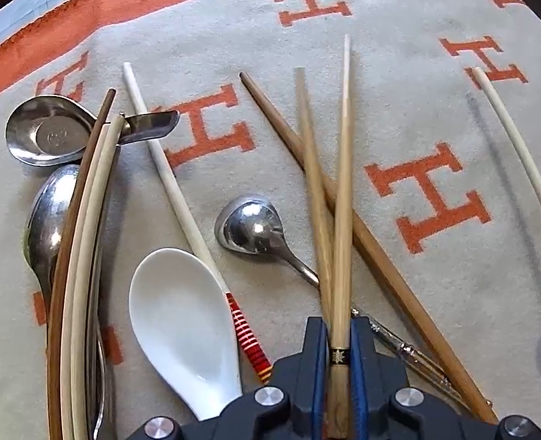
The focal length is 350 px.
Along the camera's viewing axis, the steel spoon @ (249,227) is 14.4 centimeters out.
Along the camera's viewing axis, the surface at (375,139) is 15.8 centimeters out.
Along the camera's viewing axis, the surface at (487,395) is 11.2 centimeters out.
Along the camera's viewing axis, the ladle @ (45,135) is 16.9 centimeters out.
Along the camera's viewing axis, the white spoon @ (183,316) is 13.6 centimeters out.
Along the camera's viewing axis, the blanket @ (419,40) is 18.2 centimeters out.
